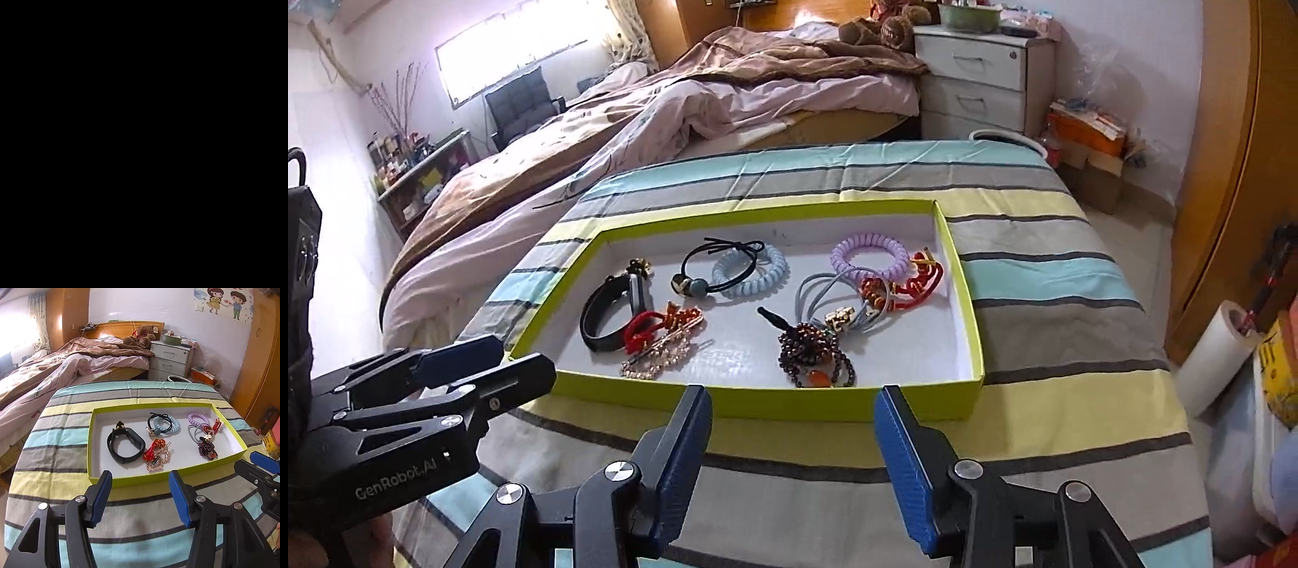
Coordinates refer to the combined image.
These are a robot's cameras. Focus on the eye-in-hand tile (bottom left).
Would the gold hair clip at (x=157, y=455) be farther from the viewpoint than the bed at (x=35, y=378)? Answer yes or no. No
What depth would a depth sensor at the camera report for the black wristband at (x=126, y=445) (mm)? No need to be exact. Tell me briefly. The camera is 221 mm from the black wristband at (x=126, y=445).
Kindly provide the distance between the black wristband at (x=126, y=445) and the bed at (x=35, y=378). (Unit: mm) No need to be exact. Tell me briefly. It's about 829 mm.
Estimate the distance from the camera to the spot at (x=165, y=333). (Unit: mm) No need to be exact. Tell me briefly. Close to 1212 mm.
